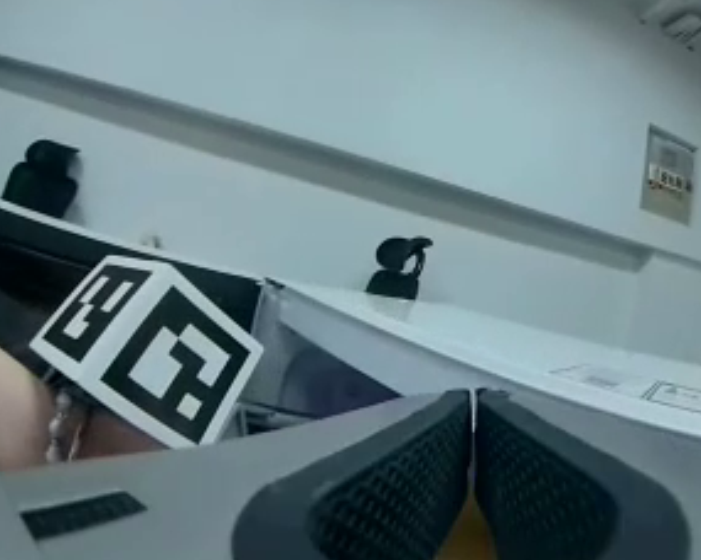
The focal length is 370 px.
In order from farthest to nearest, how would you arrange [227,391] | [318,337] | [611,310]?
1. [611,310]
2. [318,337]
3. [227,391]

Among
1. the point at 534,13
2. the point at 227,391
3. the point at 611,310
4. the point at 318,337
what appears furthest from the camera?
the point at 611,310

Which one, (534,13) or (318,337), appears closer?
(318,337)

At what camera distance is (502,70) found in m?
1.62

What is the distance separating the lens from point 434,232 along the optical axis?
1839 mm

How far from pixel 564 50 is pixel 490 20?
0.48m

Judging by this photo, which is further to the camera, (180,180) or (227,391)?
(180,180)

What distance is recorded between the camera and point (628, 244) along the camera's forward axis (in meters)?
1.79

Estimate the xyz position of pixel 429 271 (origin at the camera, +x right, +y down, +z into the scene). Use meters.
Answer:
(0.389, -0.037, 1.860)

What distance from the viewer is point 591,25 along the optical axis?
5.102ft

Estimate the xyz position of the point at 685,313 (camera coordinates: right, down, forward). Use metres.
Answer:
(2.093, 0.333, 1.780)

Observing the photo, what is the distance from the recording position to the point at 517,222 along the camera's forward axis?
1.82 metres

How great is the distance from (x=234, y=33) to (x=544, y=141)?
67.13 inches

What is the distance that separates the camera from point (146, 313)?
0.18m

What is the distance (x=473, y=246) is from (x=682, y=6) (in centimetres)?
217.2

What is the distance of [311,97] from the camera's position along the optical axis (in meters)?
1.67

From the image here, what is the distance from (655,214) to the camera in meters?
1.68

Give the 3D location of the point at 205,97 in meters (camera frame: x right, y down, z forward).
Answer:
(-0.738, -0.827, 1.682)

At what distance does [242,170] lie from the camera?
5.993 feet

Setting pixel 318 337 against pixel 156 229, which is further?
pixel 156 229

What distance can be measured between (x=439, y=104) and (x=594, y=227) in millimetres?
1092

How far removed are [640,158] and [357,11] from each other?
6.089 feet

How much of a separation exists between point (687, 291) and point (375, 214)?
6.788ft
